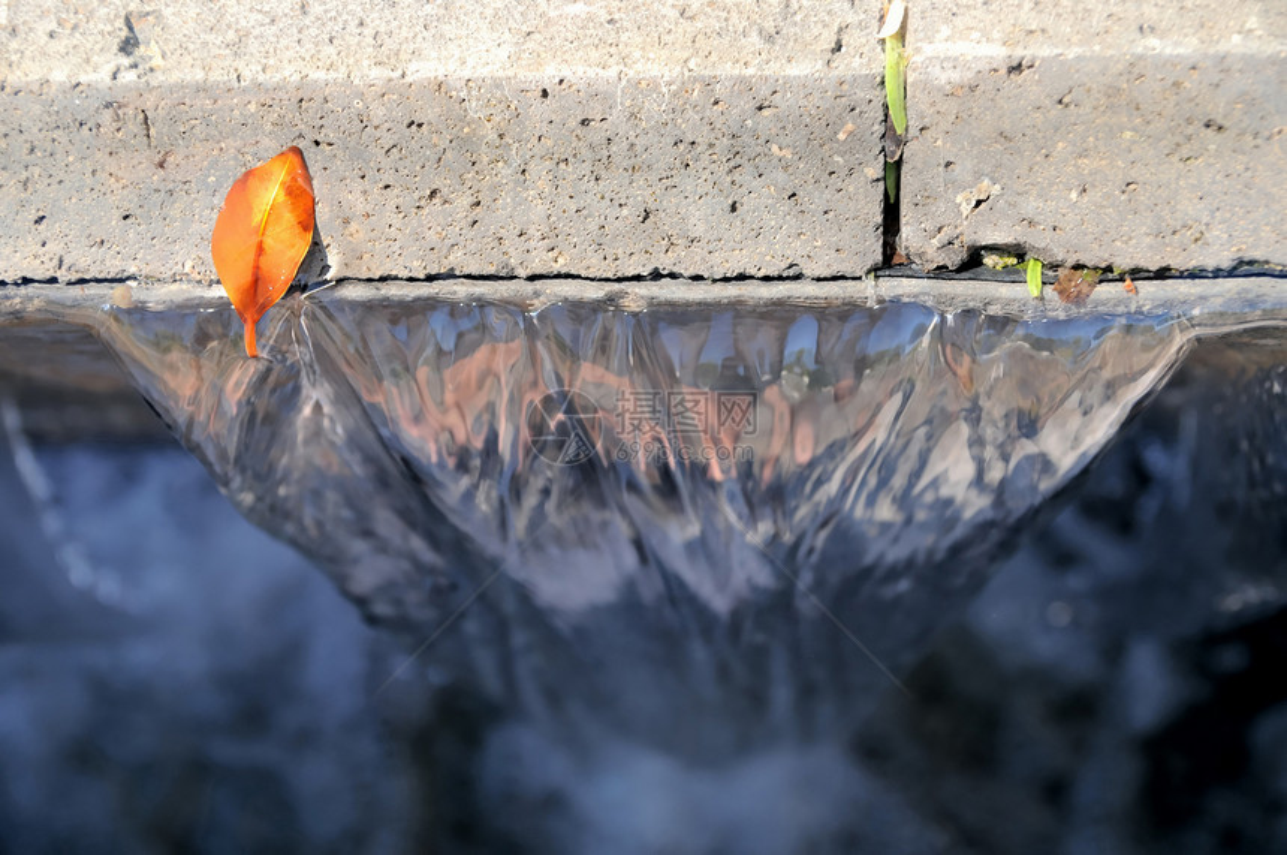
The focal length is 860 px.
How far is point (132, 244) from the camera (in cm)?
22.4
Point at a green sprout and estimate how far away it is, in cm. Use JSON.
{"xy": [895, 81], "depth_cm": 19.9}
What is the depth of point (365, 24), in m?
0.206
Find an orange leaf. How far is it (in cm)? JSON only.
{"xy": [264, 235], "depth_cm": 21.4}
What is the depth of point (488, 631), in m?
0.231
